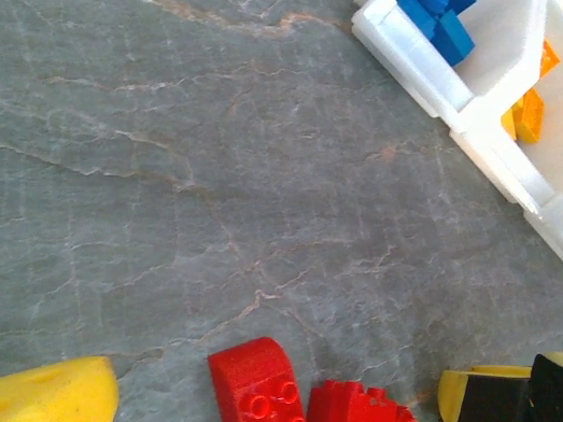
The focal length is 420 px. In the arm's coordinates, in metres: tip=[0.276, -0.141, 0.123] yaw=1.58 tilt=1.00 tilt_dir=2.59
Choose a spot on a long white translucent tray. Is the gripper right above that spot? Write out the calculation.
Long white translucent tray: at (449, 100)
Where the gripper would land: (152, 373)
Offset right in the picture ~ 0.182 m
Offset up in the picture ~ 0.189 m
Picture right, in the arm's axes = (cos(yaw), sin(yaw)) = (cos(1.58), sin(1.58)) = (-0.009, 1.000)
Picture up, in the arm's axes = (-sin(yaw), cos(yaw)) = (-1.000, -0.009)
Move = offset right * picture right + offset up * picture up = 0.182 * (-0.009, 1.000) + 0.189 * (-1.000, -0.009) = (-0.191, 0.180) m
Goal = tip + move = (0.276, -0.141) + (-0.191, 0.180) = (0.085, 0.039) m
Length of the move = sqrt((-0.191)**2 + 0.180**2) = 0.262 m
Lined up (within 0.02 m)? 0.262 >= 0.02, so no
